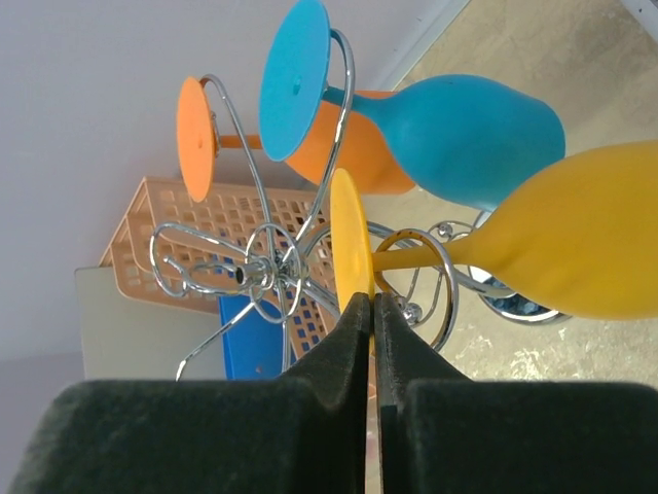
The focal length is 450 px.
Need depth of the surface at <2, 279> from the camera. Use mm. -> approximately 702 millimeters
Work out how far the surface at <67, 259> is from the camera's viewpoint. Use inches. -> approximately 28.2 inches
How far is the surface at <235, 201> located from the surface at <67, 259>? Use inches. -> approximately 12.0 inches
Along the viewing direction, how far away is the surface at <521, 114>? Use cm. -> approximately 25.0 centimeters
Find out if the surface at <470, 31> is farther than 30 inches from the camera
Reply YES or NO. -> NO
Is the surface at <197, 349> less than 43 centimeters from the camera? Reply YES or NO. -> NO
